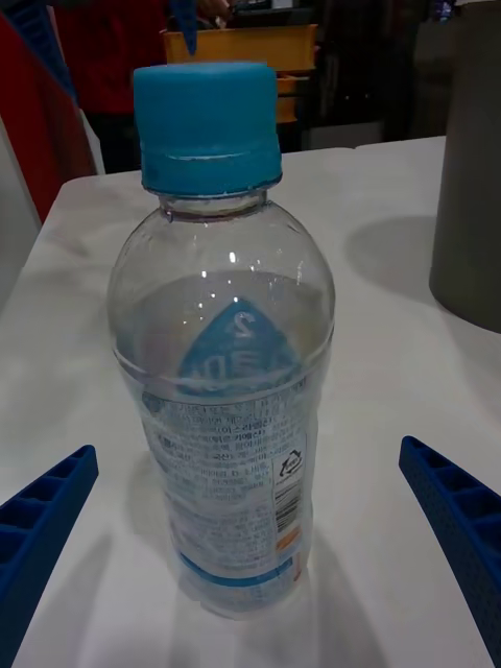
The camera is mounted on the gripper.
* **foreground pick, the spot at pixel column 451, row 286 vs the bottle at column 222, row 344:** bottle at column 222, row 344
* **depth of the spot at pixel column 188, row 180 (cm):** 8.6
* **front-most of the spot at pixel column 203, row 221, the spot at pixel column 342, row 130:** spot at pixel column 203, row 221
* **shallower of the spot at pixel column 308, row 56 and the spot at pixel column 56, row 272:** spot at pixel column 56, row 272
* **the spot at pixel column 151, row 412 observed depth (cm):** 11.3
